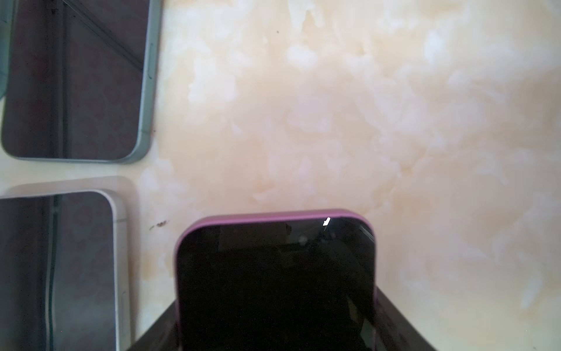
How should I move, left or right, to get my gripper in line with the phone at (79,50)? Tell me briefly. left
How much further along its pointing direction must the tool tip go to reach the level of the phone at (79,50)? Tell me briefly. About 5.7cm along the axis.
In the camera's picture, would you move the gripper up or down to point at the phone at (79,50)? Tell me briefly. It's up.
